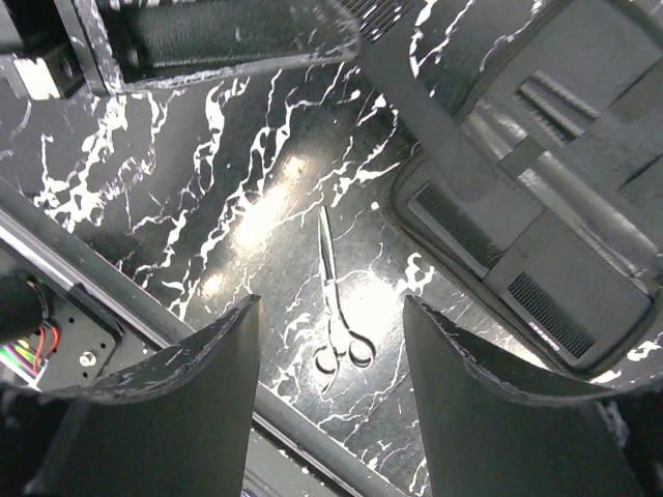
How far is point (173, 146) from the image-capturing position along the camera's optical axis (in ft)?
1.175

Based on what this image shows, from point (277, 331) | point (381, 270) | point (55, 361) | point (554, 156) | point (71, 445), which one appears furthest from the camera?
point (55, 361)

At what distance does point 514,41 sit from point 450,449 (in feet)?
1.024

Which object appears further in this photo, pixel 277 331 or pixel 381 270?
pixel 277 331

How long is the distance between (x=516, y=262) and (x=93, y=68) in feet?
0.970

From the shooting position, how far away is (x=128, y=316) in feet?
1.297

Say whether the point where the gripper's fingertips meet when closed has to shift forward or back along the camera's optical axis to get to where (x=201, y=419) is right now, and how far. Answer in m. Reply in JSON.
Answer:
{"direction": "back", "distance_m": 0.067}

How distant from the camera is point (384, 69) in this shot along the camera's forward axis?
0.320 m

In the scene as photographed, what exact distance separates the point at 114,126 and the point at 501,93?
0.330m

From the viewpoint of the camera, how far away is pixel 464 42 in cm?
30.7

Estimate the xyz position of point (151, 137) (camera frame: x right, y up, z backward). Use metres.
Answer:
(-0.164, 0.103, -0.360)

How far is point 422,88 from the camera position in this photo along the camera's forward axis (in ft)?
1.042

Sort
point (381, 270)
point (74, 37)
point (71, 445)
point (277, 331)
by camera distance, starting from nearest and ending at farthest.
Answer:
1. point (71, 445)
2. point (74, 37)
3. point (381, 270)
4. point (277, 331)

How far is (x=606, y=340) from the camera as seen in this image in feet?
1.025

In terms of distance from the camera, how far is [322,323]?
0.361 m

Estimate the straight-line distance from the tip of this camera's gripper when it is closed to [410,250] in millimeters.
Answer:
202

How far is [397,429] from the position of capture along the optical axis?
1.202ft

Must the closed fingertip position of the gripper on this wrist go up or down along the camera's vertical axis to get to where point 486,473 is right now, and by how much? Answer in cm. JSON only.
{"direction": "down", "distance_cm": 1.9}

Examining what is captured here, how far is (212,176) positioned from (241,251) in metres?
0.070

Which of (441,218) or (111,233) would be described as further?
(111,233)

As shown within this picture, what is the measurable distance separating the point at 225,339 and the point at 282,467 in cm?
34.5

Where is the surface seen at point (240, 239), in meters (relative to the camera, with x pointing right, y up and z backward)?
(-0.084, 0.012, -0.362)

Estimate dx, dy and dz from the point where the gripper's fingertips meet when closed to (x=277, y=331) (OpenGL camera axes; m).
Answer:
(-0.052, -0.053, -0.221)

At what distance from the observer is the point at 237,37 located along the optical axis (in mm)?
127

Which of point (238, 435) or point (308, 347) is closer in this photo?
point (238, 435)

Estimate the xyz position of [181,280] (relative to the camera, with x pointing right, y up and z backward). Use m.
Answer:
(-0.143, -0.025, -0.378)

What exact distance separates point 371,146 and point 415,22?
99 mm
